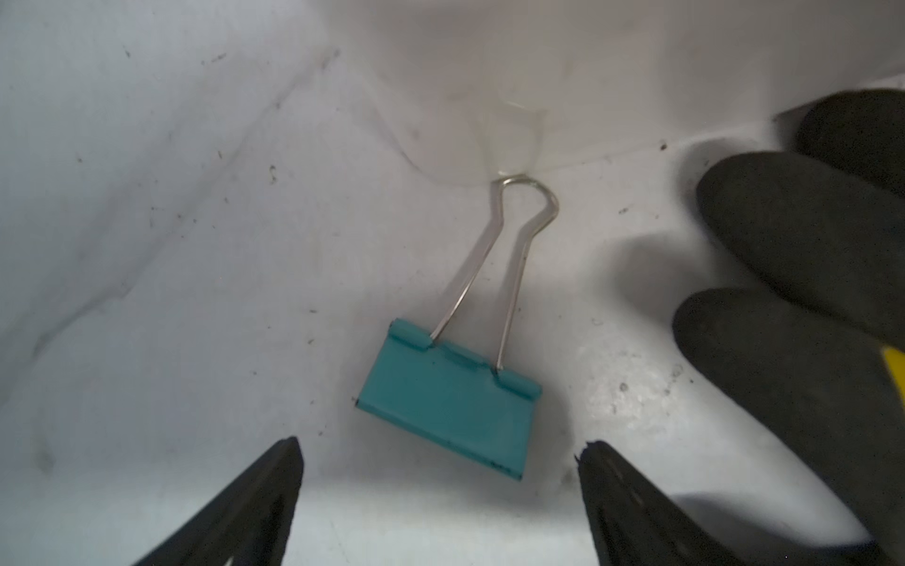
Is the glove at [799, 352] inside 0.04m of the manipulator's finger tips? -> no
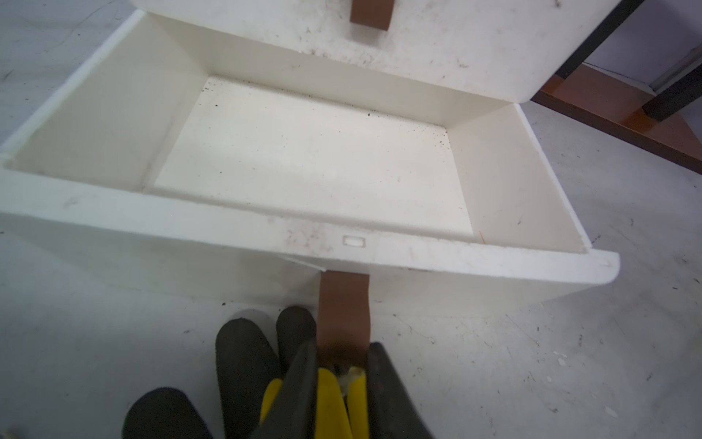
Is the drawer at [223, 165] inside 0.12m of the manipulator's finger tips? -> no
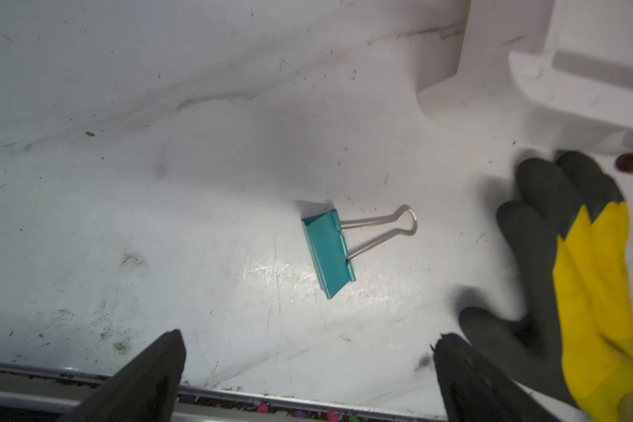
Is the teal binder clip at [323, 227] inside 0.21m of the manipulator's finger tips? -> yes
